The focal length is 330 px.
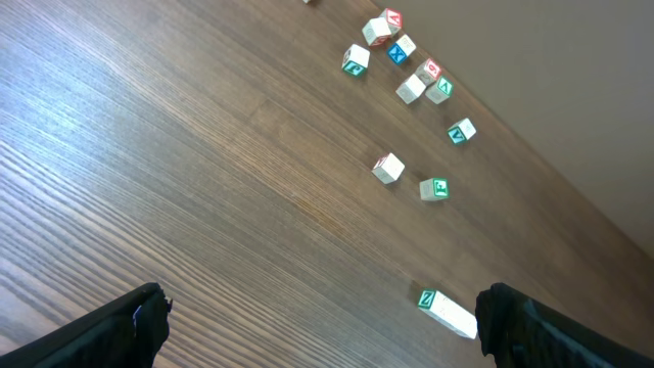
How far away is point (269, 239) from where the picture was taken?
0.41m

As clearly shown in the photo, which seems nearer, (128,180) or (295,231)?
(128,180)

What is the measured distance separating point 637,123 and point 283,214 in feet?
1.94

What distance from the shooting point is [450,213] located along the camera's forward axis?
1.807ft

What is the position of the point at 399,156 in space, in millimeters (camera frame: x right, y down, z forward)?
(112, -45, 532)

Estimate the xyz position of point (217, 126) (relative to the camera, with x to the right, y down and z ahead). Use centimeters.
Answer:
(-14.1, -7.4, 41.8)

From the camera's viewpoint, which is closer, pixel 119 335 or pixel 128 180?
pixel 119 335

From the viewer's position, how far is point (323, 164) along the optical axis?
0.47 m

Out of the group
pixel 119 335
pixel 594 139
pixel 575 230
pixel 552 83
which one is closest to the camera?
pixel 119 335

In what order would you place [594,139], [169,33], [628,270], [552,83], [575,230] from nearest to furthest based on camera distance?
1. [169,33]
2. [552,83]
3. [594,139]
4. [575,230]
5. [628,270]

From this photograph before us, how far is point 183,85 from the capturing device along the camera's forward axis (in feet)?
1.35

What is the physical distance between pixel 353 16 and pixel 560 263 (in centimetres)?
60.9

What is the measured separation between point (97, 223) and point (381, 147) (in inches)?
15.04

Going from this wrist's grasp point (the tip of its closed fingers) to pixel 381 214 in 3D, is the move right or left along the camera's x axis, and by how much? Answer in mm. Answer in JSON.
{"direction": "right", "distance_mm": 79}

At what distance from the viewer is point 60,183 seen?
33.6 centimetres

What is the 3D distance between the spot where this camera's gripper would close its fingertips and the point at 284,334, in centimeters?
33.8

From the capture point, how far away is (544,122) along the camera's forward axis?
61.9 cm

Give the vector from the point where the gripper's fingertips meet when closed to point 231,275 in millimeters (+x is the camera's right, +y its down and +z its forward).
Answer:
(-112, 71, 290)

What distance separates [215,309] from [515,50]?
1.913 feet

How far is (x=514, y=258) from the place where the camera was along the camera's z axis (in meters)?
0.59

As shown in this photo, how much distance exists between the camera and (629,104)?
52.1cm

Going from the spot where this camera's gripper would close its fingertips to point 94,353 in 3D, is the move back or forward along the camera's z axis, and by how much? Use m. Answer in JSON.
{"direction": "back", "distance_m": 0.027}

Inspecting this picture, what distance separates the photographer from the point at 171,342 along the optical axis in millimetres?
345

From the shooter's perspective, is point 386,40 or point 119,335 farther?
point 386,40

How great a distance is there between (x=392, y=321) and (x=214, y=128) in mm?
353

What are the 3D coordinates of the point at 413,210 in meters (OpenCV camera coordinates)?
(0.132, 0.039, 0.520)

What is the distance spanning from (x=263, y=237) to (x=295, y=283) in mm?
71
